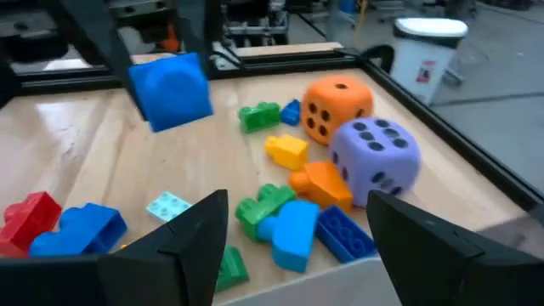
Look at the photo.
[request] Excluding the object nearer the left edge of the view, which one remains, the orange die near (337,100) or the blue block near (168,79)?
[reply] The orange die
[request] Starting a slow upward pan at the bottom of the picture, which would a viewer see before the other: the orange block near (316,182) or the orange die near (337,100)?
[reply] The orange block
[request] Which direction, right or left, is a sideways-moving arm going if it passes over the orange die near (337,100) before the blue block near (168,79)?
[reply] Left
